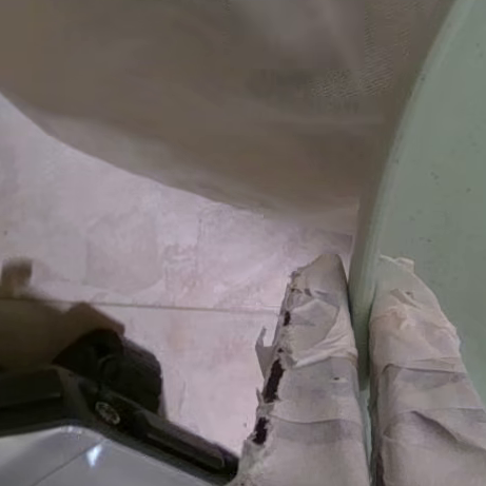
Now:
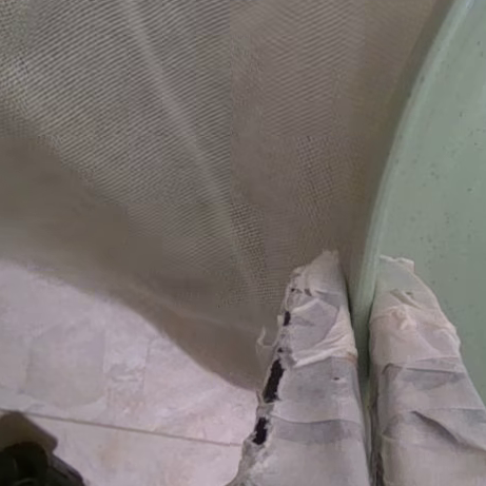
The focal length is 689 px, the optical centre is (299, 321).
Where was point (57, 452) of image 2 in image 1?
[127, 336]
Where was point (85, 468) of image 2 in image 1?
[154, 349]
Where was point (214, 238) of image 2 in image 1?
[316, 28]
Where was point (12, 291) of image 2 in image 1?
[60, 184]
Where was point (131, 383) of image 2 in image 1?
[185, 263]
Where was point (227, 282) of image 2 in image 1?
[329, 74]
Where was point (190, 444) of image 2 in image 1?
[248, 317]
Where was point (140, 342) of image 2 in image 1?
[189, 221]
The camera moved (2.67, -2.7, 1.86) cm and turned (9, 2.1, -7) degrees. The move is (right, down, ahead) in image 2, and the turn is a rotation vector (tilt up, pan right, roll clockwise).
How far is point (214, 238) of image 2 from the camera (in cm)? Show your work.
Same point in image 1: (316, 28)
Lens distortion: small
Corrected for the turn = (316, 28) rotated by (-9, -2.1, 7) degrees = (318, 151)
Disparity in x = 318 − 214 = 104 px
Pixels from centre = 318 − 299 = 19 px
Depth = (focal length × move right − pixels from centre × move ahead) / disparity = (689 × 2.67 − 19 × 1.86) / 104 = (1839.63 − 35.34) / 104 = 1804.29 / 104 = 17.3 cm
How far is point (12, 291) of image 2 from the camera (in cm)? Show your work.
Same point in image 1: (60, 184)
Lens distortion: small
Corrected for the turn = (60, 184) rotated by (-9, -2.1, 7) degrees = (49, 263)
Disparity in x = 49 − 12 = 37 px
Pixels from centre = 49 − 299 = -250 px
Depth = (focal length × move right − pixels from centre × move ahead) / disparity = (689 × 2.67 − (-250) × 1.86) / 37 = (1839.63 − (-465)) / 37 = 2304.63 / 37 = 62.3 cm
